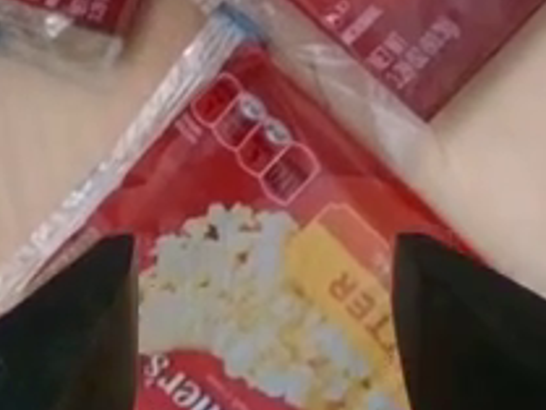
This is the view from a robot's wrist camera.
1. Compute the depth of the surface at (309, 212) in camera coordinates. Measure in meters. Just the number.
0.200
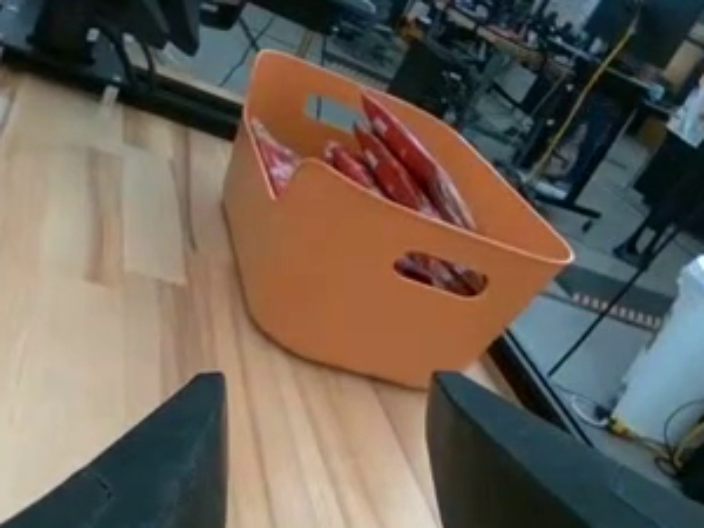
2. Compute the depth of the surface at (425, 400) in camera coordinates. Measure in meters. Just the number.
0.493
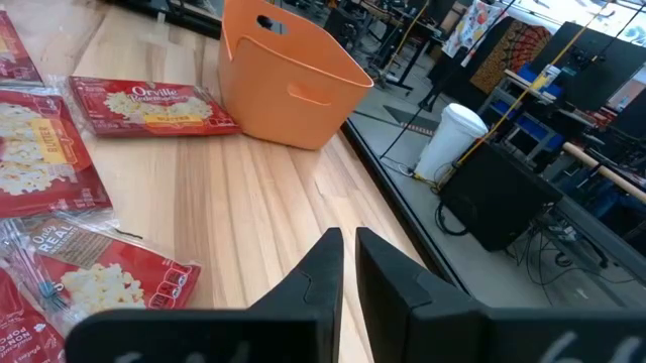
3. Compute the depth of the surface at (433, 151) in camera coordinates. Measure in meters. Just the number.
2.783
